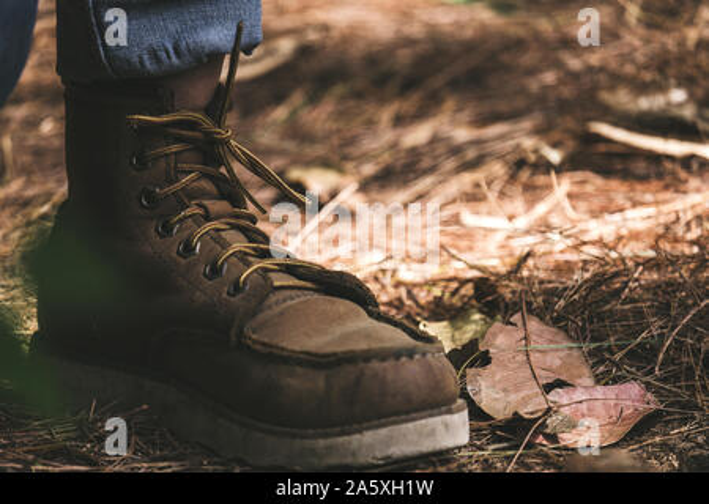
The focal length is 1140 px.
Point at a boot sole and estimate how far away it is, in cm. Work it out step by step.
Location: (263, 435)
Edges: (37, 356), (462, 444)
Span in pixels = √((462 − 37)² + (444 − 356)²) = 434 px
True span ≈ 23.5 cm
Distance = focal length × true span ÷ span in pixels = 1140 × 23.5 ÷ 434 = 61.7 cm
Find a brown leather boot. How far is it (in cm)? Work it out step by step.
Location: (219, 296)
Edges: (68, 151), (405, 457)
Span in pixels = √((405 − 68)² + (457 − 151)²) = 455 px
True span ≈ 26.4 cm
Distance = focal length × true span ÷ span in pixels = 1140 × 26.4 ÷ 455 = 66.1 cm
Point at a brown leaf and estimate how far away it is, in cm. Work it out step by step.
Location: (515, 370)
Edges: (470, 392), (577, 347)
Span in pixels = √((577 − 470)² + (392 − 347)²) = 116 px
True span ≈ 7.1 cm
Distance = focal length × true span ÷ span in pixels = 1140 × 7.1 ÷ 116 = 69.8 cm
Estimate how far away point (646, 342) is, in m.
0.745
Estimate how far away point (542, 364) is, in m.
0.710
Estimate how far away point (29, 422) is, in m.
0.671
